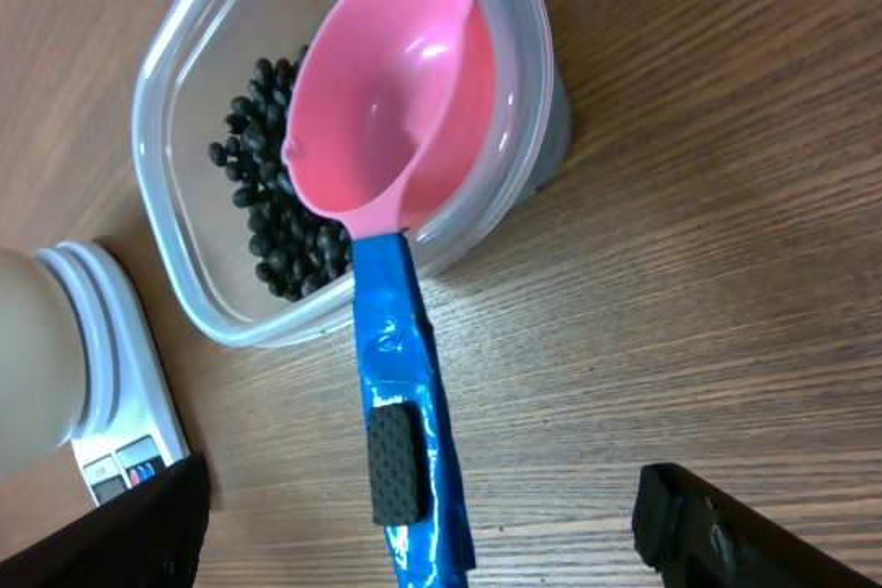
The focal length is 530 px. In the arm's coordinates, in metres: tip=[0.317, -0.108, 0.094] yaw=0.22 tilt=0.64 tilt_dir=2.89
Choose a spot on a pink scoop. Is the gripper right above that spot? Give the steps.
Pink scoop: at (394, 87)
Going straight down, the gripper lands at: (603, 356)
Offset right in the image ~ -0.063 m
Offset up in the image ~ 0.090 m
Image right, in the arm's axes = (cos(yaw), sin(yaw)) = (cos(0.22), sin(0.22)) = (0.976, 0.218)
Image up, in the arm's axes = (-sin(yaw), cos(yaw)) = (-0.218, 0.976)
Move = offset right * image right + offset up * image up = -0.063 * (0.976, 0.218) + 0.090 * (-0.218, 0.976) = (-0.081, 0.074) m
Target = tip + move = (0.317, -0.108) + (-0.081, 0.074) = (0.236, -0.034) m
Distance to move = sqrt((-0.081)**2 + 0.074**2) = 0.110 m
Lined up (within 0.02 m)? 0.110 >= 0.02, so no
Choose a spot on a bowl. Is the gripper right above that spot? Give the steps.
Bowl: at (216, 35)
Going straight down, the gripper lands at: (603, 356)
Offset right in the image ~ -0.122 m
Offset up in the image ~ 0.110 m
Image right, in the arm's axes = (cos(yaw), sin(yaw)) = (cos(0.22), sin(0.22)) = (0.976, 0.218)
Image up, in the arm's axes = (-sin(yaw), cos(yaw)) = (-0.218, 0.976)
Move = offset right * image right + offset up * image up = -0.122 * (0.976, 0.218) + 0.110 * (-0.218, 0.976) = (-0.143, 0.081) m
Target = tip + move = (0.317, -0.108) + (-0.143, 0.081) = (0.174, -0.027) m
Distance to move = sqrt((-0.143)**2 + 0.081**2) = 0.164 m
Lined up (within 0.02 m)? 0.164 >= 0.02, so no
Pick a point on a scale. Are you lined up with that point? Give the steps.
Scale: at (129, 441)
Going straight down, the gripper lands at: (603, 356)
Offset right in the image ~ -0.317 m
Offset up in the image ~ -0.108 m
Image right, in the arm's axes = (cos(yaw), sin(yaw)) = (cos(0.22), sin(0.22)) = (0.976, 0.218)
Image up, in the arm's axes = (-sin(yaw), cos(yaw)) = (-0.218, 0.976)
Move = offset right * image right + offset up * image up = -0.317 * (0.976, 0.218) + (-0.108) * (-0.218, 0.976) = (-0.286, -0.175) m
Target = tip + move = (0.317, -0.108) + (-0.286, -0.175) = (0.031, -0.283) m
Distance to move = sqrt((-0.286)**2 + (-0.175)**2) = 0.335 m
Lined up (within 0.02 m)? 0.335 >= 0.02, so no
